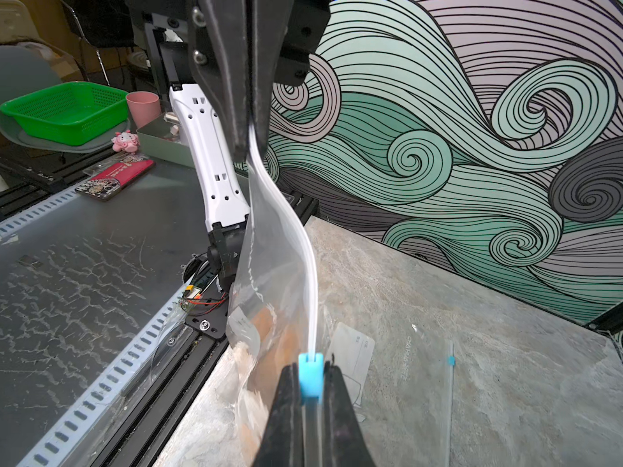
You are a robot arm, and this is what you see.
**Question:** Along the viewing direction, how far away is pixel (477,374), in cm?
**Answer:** 46.8 cm

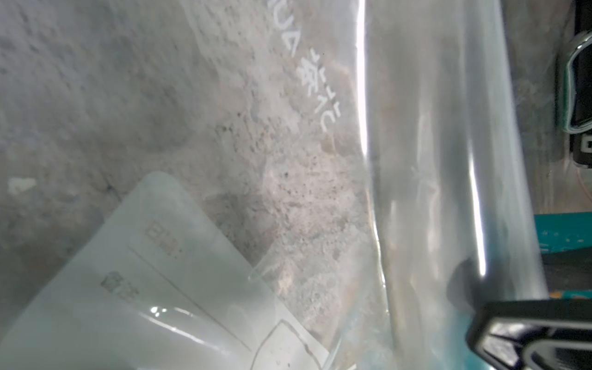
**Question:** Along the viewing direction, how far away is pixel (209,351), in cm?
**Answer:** 10.0 cm

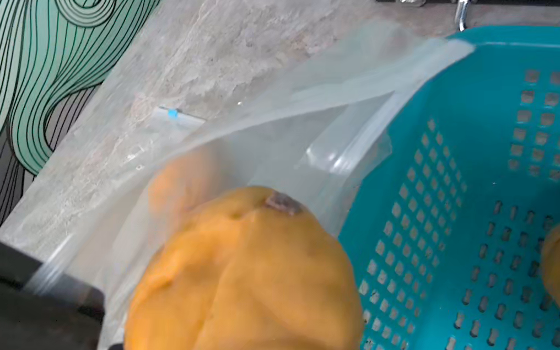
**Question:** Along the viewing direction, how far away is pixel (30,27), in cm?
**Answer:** 51.6 cm

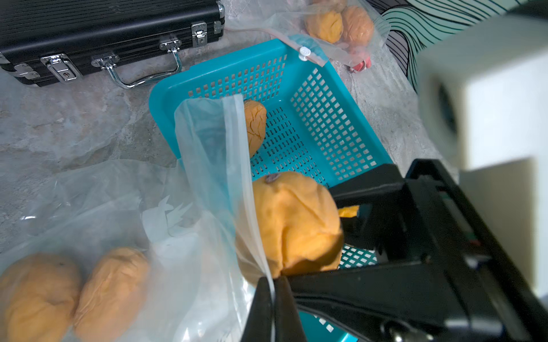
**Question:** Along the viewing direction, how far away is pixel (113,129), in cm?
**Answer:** 28.8 cm

